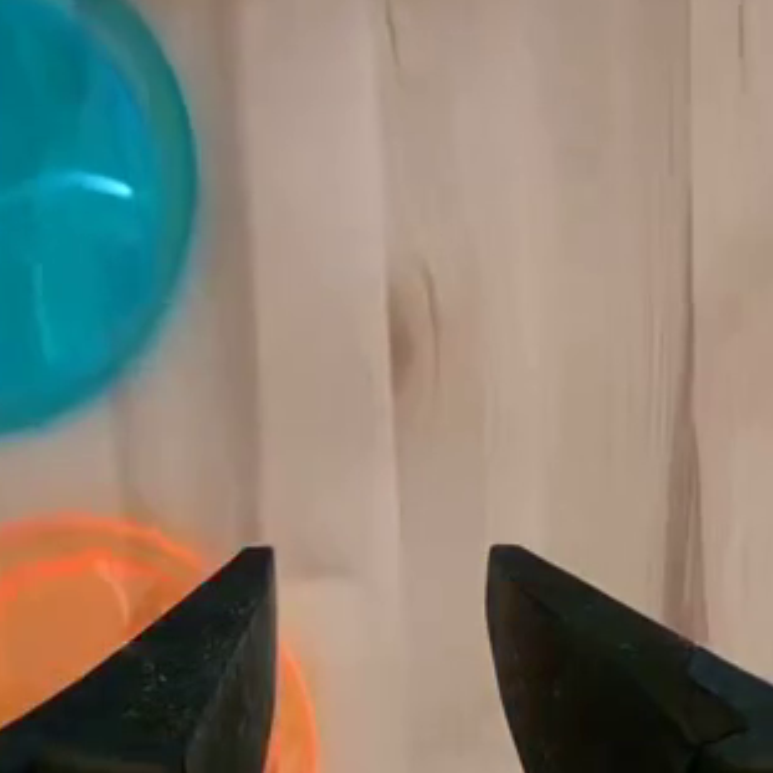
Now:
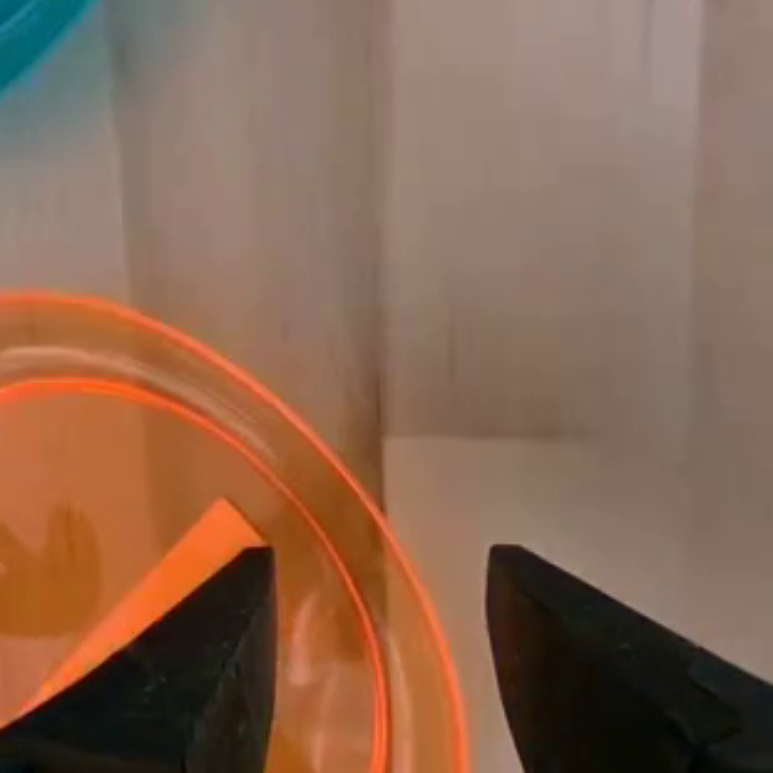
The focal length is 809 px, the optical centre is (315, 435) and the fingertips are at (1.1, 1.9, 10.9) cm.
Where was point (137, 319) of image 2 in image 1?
[128, 530]
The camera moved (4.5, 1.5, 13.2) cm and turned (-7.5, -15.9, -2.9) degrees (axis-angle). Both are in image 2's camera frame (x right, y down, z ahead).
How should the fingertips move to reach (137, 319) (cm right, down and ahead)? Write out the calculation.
Match in image 1: (128, 530)
Lens distortion: small
With the camera's turn undone = (128, 530) rotated by (7.5, 15.9, 2.9) degrees = (355, 418)
Shift in x = 355 − 137 = 218 px
Pixels from centre = 355 − 315 = 40 px
Depth = (focal length × move right − pixels from centre × move ahead) / shift = (809 × 4.5 − 40 × 13.2) / 218 = (3640.5 − 528) / 218 = 3112.5 / 218 = 14.3 cm
Right of the camera = (x − centre x) × depth / focal length = (137 − 315) × 14.3 / 809 = -3.1 cm
Down from the camera = (y − centre y) × depth / focal length = (319 − 435) × 14.3 / 809 = -2.1 cm
Offset = (right, down, depth) − fingertips = (-3.1, -2.1, 14.3) − (1.1, 1.9, 10.9) = (-4.2, -4.0, 3.4) cm
Would closing now pinch that exact spot? no
